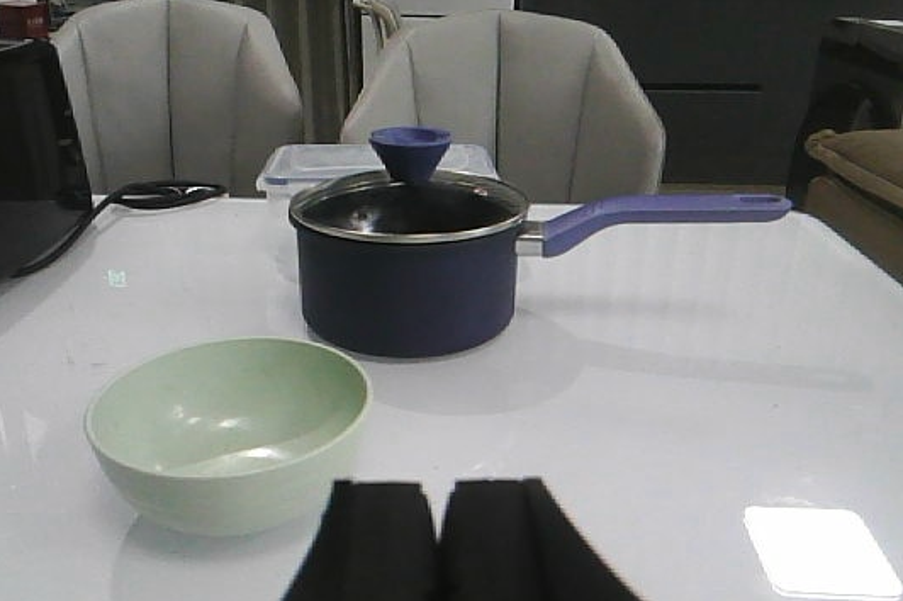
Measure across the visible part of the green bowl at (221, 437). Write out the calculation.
Physical size: about 13.5 cm
Edges: (101, 463), (365, 410)
Size in pixels = sqrt((365 - 101)^2 + (463 - 410)^2) = 269 px
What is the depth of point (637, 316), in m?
0.68
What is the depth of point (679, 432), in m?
0.52
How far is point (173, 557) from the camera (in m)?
0.41
